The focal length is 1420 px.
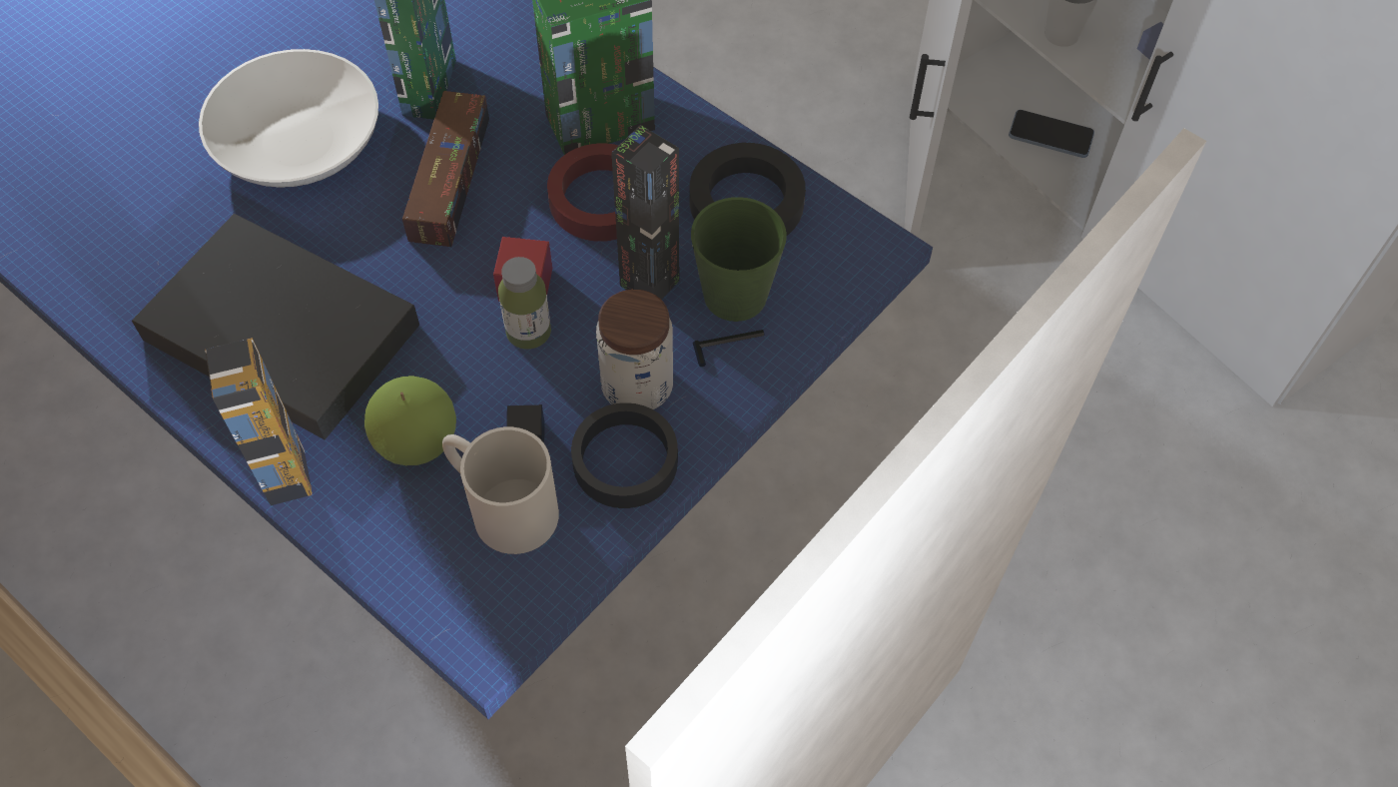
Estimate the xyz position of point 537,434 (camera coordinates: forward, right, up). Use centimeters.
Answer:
(124.4, -14.1, -3.6)

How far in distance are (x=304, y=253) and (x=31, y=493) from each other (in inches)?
43.95

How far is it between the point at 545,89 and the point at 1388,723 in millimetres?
1500

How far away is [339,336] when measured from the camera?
4.236 feet

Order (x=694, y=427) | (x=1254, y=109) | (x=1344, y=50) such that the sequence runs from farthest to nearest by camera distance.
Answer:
(x=1254, y=109), (x=1344, y=50), (x=694, y=427)

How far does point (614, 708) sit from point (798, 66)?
1288 mm

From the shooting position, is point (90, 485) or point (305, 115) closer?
point (305, 115)

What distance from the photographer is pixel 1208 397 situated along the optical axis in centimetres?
230.6

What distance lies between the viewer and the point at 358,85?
4.785ft

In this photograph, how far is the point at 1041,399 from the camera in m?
1.19

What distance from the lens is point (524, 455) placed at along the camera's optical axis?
3.974ft

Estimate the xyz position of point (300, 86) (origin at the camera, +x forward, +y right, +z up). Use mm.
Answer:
(1477, -415, 319)

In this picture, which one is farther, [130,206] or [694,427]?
[130,206]

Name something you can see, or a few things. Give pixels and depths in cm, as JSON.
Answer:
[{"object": "jar", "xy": [635, 349], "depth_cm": 119.9}, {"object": "box", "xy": [446, 169], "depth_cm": 139.2}]

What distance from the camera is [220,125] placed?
4.715ft

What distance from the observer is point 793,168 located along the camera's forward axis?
4.635 ft

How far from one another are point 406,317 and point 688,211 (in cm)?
30.0

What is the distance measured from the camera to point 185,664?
80.82 inches
